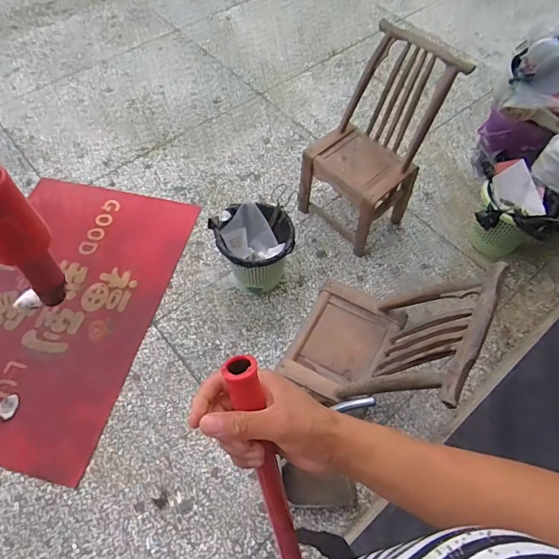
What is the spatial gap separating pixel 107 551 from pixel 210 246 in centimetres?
111.4

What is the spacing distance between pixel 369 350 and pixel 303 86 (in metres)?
1.74

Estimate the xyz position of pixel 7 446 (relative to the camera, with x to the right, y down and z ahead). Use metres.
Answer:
(-0.874, 0.538, 1.414)

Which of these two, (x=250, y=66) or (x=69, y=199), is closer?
(x=69, y=199)

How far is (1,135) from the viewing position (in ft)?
7.07

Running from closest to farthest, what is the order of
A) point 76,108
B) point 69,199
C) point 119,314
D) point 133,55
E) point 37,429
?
point 37,429, point 119,314, point 69,199, point 76,108, point 133,55

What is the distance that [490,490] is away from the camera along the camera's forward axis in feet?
1.06

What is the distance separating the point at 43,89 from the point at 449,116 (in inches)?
86.35

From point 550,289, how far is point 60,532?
1963mm

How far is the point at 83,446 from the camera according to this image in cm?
147.6

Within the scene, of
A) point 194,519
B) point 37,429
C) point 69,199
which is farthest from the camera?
point 69,199

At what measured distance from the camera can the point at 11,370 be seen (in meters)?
1.53

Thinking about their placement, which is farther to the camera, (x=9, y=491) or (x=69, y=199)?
(x=69, y=199)

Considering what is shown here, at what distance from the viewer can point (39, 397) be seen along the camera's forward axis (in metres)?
1.51

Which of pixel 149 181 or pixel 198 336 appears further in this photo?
pixel 149 181

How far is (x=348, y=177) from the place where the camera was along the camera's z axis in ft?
5.44

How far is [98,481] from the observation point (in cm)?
136.0

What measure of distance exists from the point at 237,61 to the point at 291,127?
637 mm

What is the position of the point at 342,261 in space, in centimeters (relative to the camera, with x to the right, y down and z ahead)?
(26.3, -7.7, 184.3)

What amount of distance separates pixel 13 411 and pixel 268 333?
2.946 ft

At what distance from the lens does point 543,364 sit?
1500 mm

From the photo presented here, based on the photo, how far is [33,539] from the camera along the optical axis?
4.199 ft

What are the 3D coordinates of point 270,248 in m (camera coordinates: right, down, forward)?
(-0.034, -0.117, 1.652)
